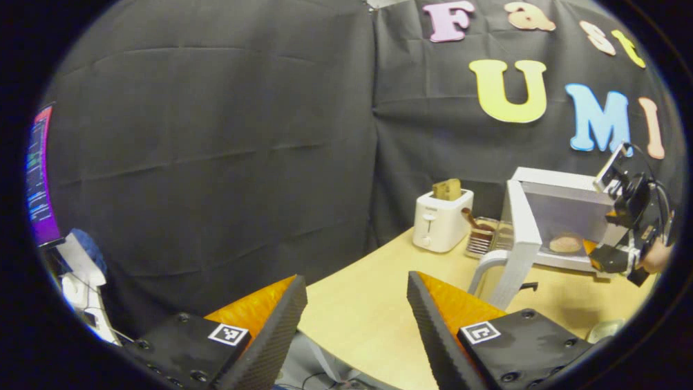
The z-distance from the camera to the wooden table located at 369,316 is 37 cm.
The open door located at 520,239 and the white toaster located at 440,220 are 40 cm apart.
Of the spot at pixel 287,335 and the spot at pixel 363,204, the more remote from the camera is the spot at pixel 363,204.
